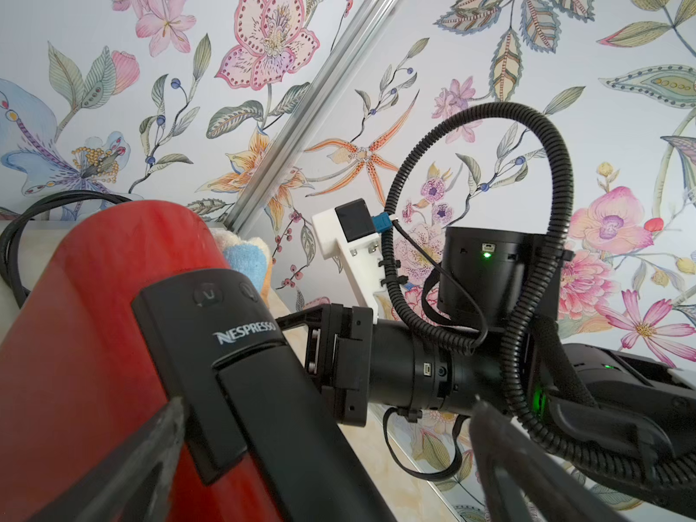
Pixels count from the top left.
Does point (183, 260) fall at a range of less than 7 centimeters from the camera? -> No
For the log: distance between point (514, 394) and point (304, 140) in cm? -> 51.3
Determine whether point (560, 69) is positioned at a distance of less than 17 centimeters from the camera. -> No
